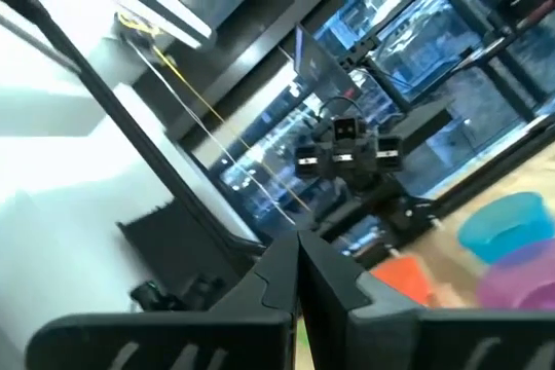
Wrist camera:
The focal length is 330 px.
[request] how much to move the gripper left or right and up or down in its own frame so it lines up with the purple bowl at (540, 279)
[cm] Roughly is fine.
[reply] 28 cm right; 16 cm down
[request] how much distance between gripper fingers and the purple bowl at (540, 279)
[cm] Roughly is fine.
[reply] Around 38 cm
